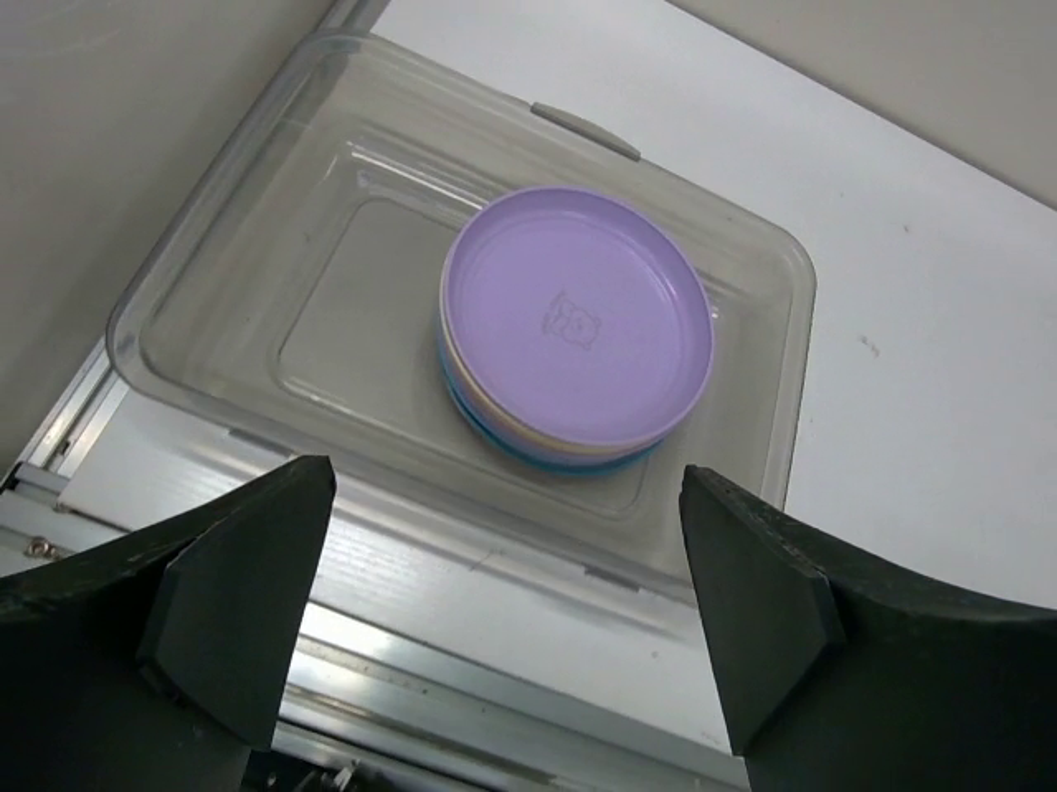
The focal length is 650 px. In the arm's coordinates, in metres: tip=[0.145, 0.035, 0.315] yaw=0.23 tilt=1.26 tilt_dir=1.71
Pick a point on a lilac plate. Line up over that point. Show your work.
Lilac plate: at (578, 312)
Spot straight below the gripper: (390, 589)
Offset right in the picture ≈ 0.109 m
Offset up in the picture ≈ 0.186 m
Picture right, in the arm's axes = (cos(yaw), sin(yaw)) = (cos(0.23), sin(0.23)) = (0.974, 0.228)
Picture up, in the arm's axes = (-sin(yaw), cos(yaw)) = (-0.228, 0.974)
Move = offset right × picture right + offset up × picture up = 0.109 × (0.974, 0.228) + 0.186 × (-0.228, 0.974) = (0.064, 0.206) m
Goal = tip + move = (0.145, 0.035) + (0.064, 0.206) = (0.209, 0.241) m
Distance to move = √(0.064² + 0.206²) = 0.216 m
Lined up before the move (within 0.02 m)? 0.216 ≥ 0.02, so no
